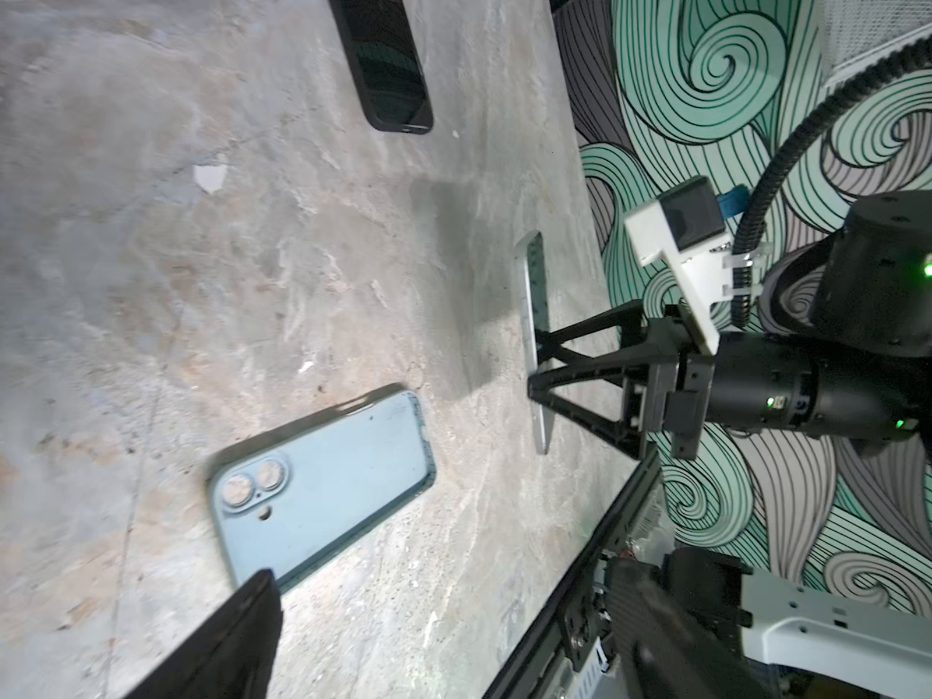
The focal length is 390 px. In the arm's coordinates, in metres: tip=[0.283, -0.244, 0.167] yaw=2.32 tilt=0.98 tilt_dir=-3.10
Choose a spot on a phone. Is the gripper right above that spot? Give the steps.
Phone: pixel (380, 49)
Going straight down, the gripper lands at: (226, 516)
Offset right in the image ≈ 0.073 m
Offset up in the image ≈ 0.322 m
Image right, in the arm's axes = (cos(yaw), sin(yaw)) = (cos(2.32), sin(2.32)) = (-0.681, 0.732)
Image up, in the arm's axes = (-sin(yaw), cos(yaw)) = (-0.732, -0.681)
Move = offset right × image right + offset up × image up = 0.073 × (-0.681, 0.732) + 0.322 × (-0.732, -0.681) = (-0.285, -0.166) m
Goal = tip + move = (0.283, -0.244) + (-0.285, -0.166) = (-0.002, -0.410) m
Distance to move = √((-0.285)² + (-0.166)²) = 0.330 m
Lined up (within 0.02 m)? 0.330 ≥ 0.02, so no
